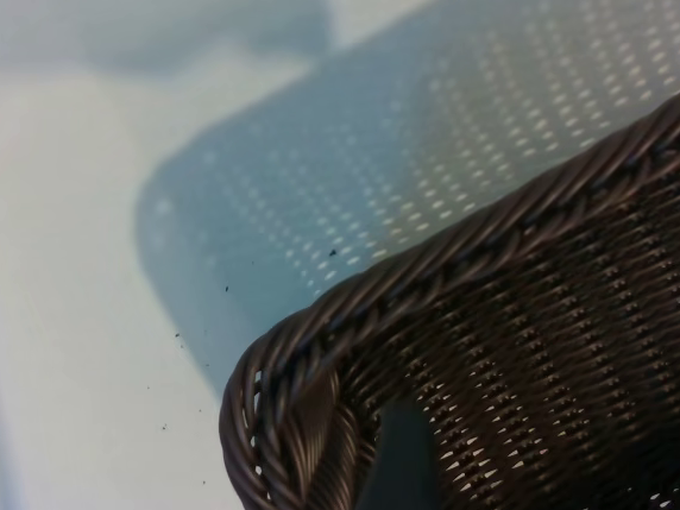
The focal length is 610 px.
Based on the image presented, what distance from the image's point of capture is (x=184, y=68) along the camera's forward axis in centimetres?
20.2

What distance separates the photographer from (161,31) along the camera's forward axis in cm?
20.3

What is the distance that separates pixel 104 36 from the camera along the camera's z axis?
202 millimetres

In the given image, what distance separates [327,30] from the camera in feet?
0.669

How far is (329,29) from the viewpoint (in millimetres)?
204

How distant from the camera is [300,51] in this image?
20.4 centimetres
